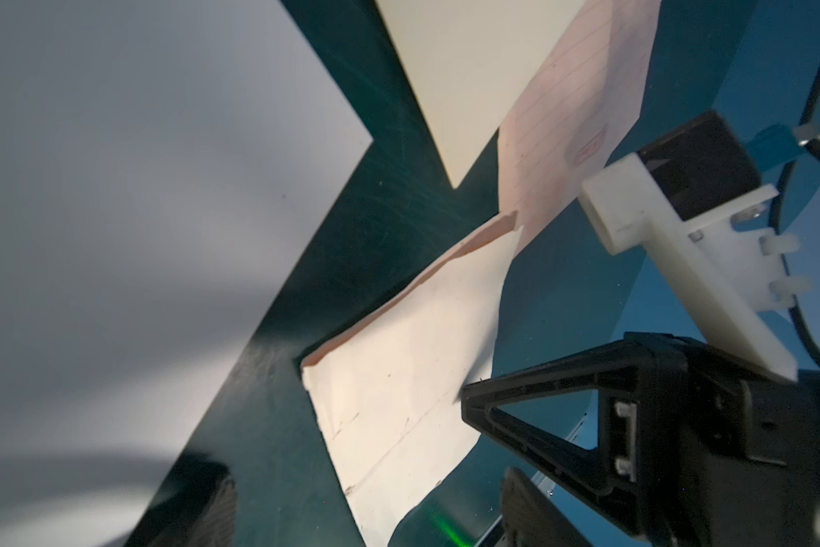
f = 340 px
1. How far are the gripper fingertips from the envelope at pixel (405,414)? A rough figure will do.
0.05 m
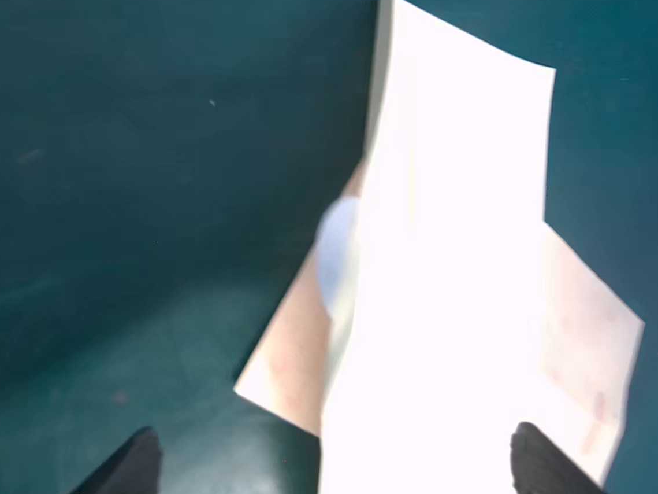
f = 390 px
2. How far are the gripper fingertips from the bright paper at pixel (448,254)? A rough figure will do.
0.10 m
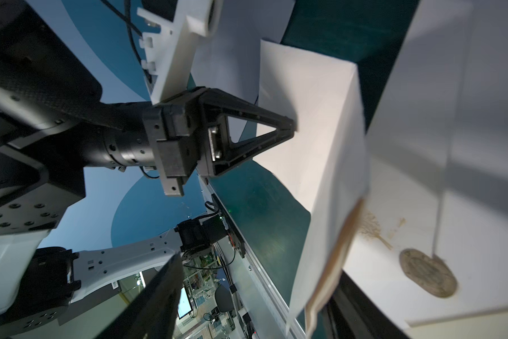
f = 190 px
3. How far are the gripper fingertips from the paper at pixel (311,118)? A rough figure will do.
0.11 m
